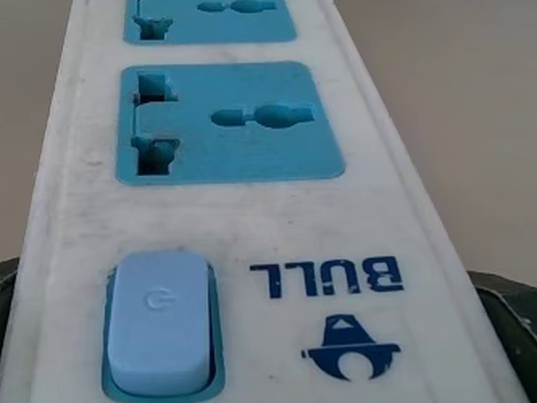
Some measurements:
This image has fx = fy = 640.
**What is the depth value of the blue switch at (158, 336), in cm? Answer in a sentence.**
Looking through the camera, the blue switch at (158, 336) is about 6.5 cm away.

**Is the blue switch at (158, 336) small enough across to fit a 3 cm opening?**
yes

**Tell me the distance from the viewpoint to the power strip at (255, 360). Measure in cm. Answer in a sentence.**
The distance from the camera to the power strip at (255, 360) is 6.7 cm.

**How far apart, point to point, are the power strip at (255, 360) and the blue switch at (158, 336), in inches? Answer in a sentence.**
The real-world distance between the power strip at (255, 360) and the blue switch at (158, 336) is approximately 0.4 in.

